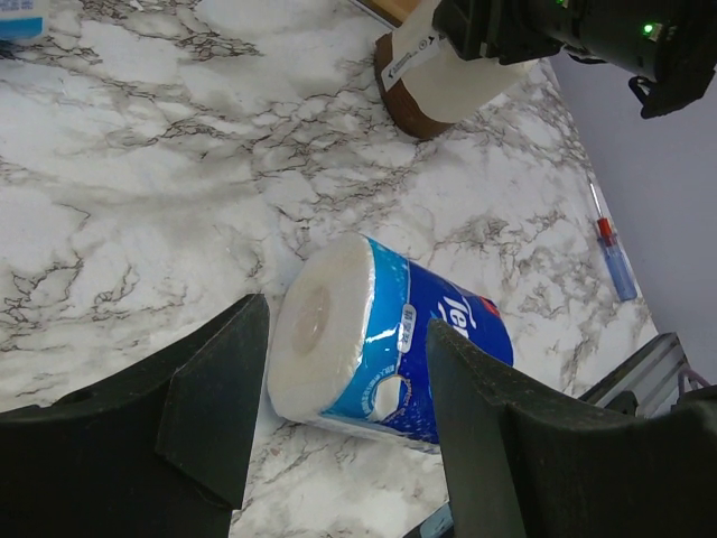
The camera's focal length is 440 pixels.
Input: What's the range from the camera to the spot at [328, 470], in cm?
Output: 28.2
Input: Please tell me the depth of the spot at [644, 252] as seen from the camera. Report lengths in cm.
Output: 67.4
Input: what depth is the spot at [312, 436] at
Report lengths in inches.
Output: 11.1
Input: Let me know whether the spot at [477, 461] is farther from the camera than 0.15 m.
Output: No.
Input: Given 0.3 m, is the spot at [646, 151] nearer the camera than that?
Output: No.
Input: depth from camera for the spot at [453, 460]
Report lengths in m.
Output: 0.103
